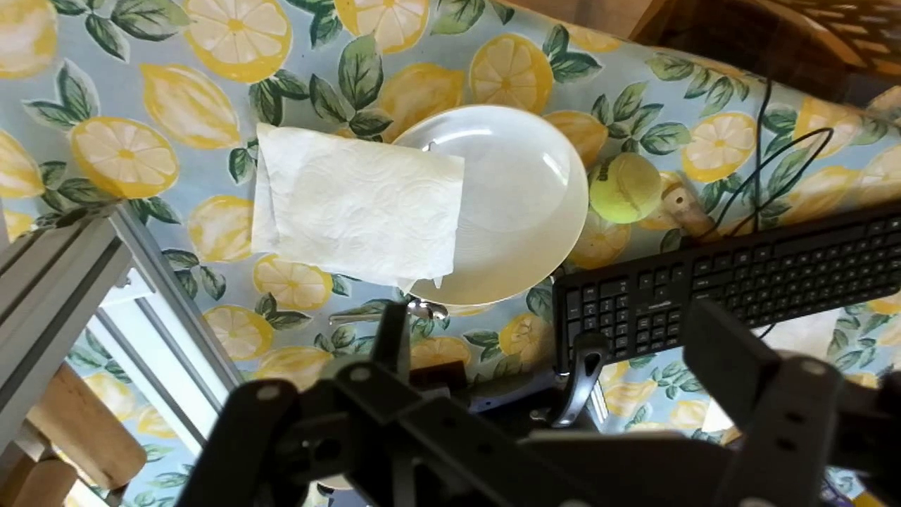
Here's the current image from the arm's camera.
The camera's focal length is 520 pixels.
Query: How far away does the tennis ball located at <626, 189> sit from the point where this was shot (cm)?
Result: 46.8
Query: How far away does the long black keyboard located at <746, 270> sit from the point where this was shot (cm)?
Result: 59.0
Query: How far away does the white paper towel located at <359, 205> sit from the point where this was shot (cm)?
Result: 46.6
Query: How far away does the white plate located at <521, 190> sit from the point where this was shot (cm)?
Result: 50.8
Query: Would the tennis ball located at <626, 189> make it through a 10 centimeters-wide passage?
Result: Yes
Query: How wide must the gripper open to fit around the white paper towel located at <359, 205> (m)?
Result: 0.190
